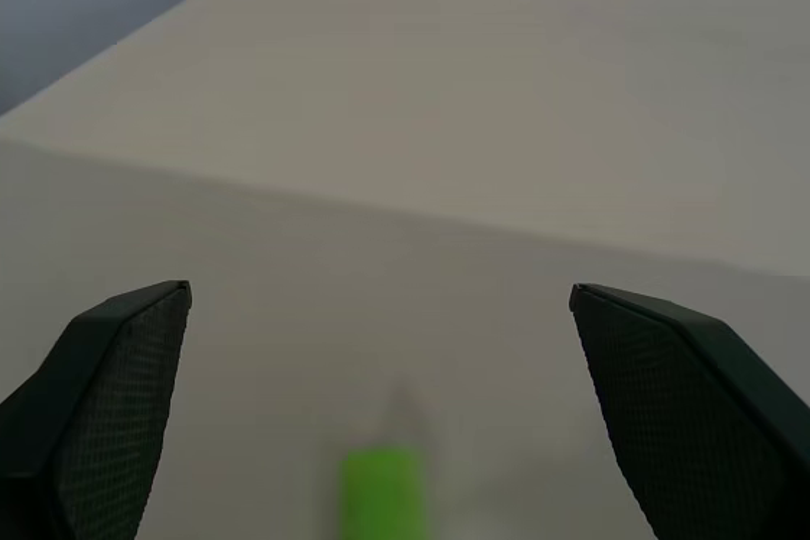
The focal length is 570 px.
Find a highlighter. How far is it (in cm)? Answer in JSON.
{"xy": [387, 526], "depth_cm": 16.4}
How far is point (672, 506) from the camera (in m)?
0.073
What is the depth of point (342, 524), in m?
0.167
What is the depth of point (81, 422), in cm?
6.2
